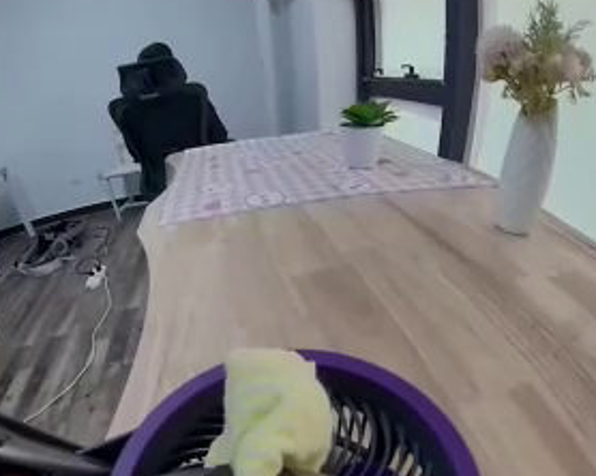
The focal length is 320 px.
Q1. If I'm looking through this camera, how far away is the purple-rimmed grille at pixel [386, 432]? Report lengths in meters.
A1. around 0.139 m

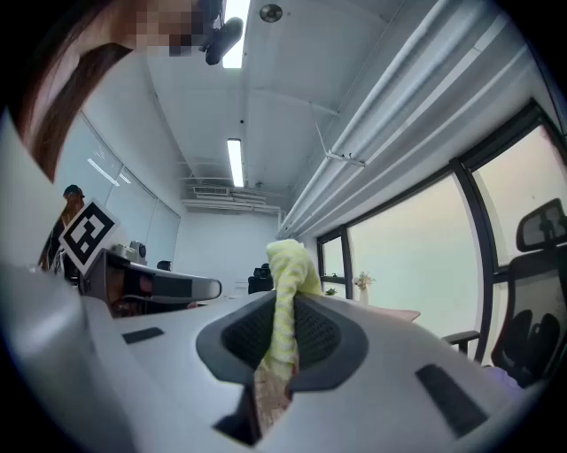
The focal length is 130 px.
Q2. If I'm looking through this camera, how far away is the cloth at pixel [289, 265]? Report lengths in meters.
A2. around 0.104 m

